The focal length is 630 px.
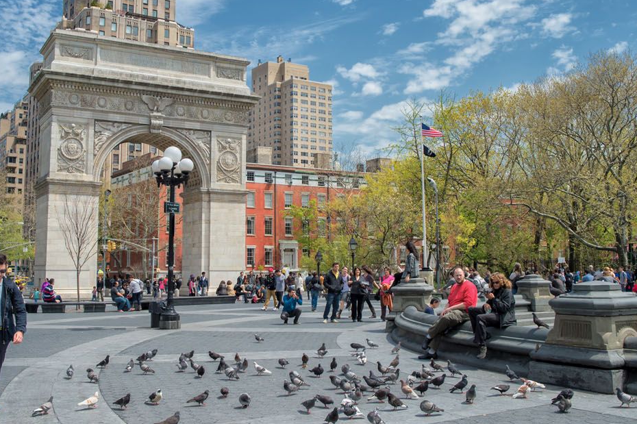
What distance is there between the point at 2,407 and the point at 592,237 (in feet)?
122

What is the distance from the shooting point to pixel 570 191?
33564 millimetres

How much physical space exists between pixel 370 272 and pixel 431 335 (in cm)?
994

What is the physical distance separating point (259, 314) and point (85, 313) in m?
7.04

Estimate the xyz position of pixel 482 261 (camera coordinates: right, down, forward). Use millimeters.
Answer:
(10971, 3278, 42763)

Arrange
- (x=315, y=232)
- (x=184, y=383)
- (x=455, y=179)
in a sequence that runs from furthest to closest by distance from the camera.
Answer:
(x=315, y=232) → (x=455, y=179) → (x=184, y=383)

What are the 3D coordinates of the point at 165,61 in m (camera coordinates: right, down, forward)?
(-8.74, -8.56, 35.29)

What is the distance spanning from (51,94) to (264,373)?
2746 centimetres

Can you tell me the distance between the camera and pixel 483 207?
36988 millimetres

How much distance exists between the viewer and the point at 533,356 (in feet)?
28.6

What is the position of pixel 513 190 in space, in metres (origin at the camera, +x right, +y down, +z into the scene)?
(10.66, -1.22, 34.85)

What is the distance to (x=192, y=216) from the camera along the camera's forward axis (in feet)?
121

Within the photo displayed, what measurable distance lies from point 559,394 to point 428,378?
5.90 feet

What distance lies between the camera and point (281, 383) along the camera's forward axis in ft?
28.9

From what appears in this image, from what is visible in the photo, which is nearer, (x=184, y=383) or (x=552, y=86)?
(x=184, y=383)

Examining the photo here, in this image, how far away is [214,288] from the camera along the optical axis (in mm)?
35556

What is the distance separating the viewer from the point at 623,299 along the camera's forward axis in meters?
7.93

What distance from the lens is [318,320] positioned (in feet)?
67.9

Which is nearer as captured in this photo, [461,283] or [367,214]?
[461,283]

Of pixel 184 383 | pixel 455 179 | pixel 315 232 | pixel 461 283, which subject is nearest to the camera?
pixel 184 383

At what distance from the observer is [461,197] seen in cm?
4042

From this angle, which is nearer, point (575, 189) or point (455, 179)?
point (575, 189)

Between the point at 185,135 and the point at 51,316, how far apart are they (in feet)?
50.7
